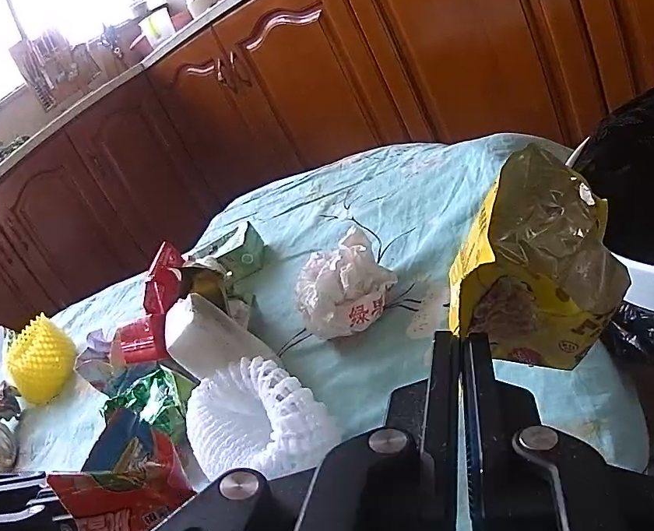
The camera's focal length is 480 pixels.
What's the depth to the spot at (613, 383)?

approximately 19.0 cm

Now find how far the spot at (260, 164) is from the spot at (635, 354).

approximately 135.8 cm

depth of the spot at (635, 354)

approximately 20.1 cm

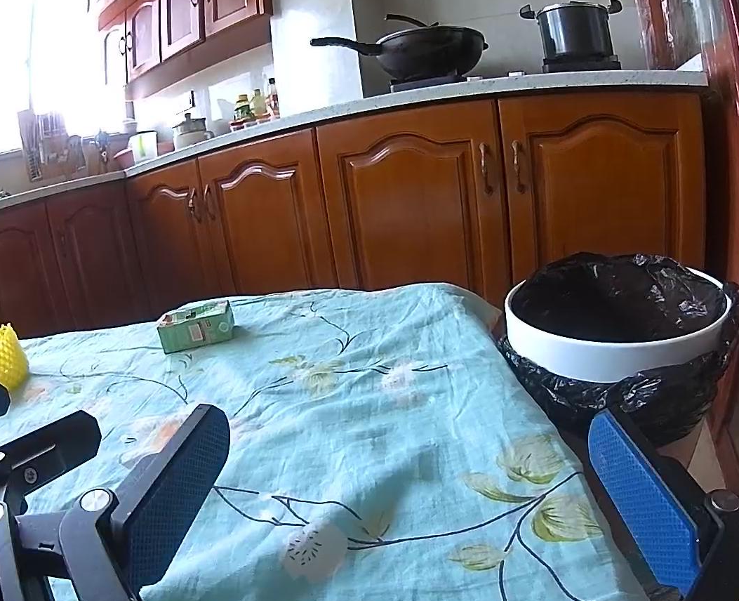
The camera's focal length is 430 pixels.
What's the depth to the spot at (485, 277)?

approximately 97.3 cm

Now find how far the spot at (651, 298) is from the spot at (485, 277).

approximately 60.5 cm

depth of the spot at (191, 236)

approximately 135.5 cm

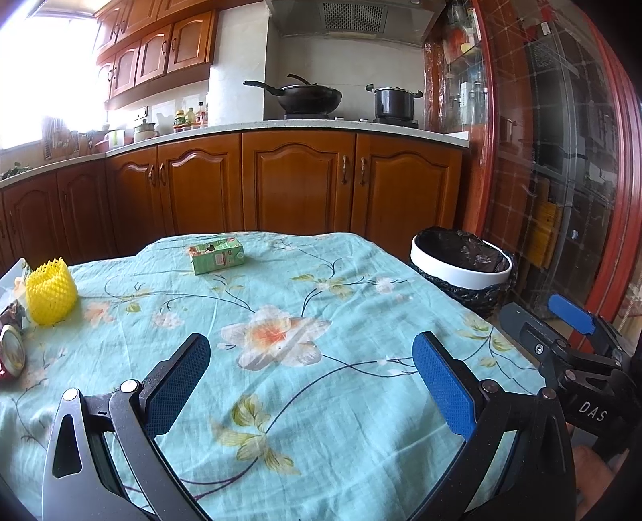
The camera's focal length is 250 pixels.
What's the depth to the spot at (370, 281)?

approximately 34.2 cm

Now find how far the spot at (398, 216) is from the spot at (190, 68).

approximately 143.3 cm

depth of the spot at (398, 216)

approximately 95.4 cm

